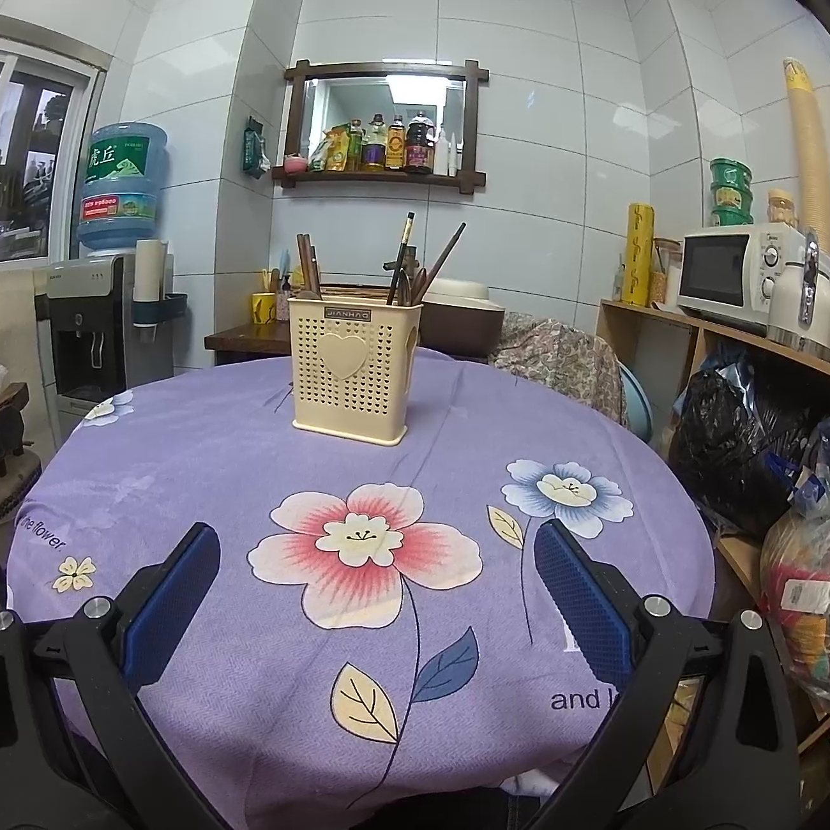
For the cream perforated plastic utensil holder, the width is 13.6 cm.
From the look of it, the cream perforated plastic utensil holder is 41.5 cm from the camera.
Along the camera's viewing axis, the purple flowered cloth is 19.4 cm out.
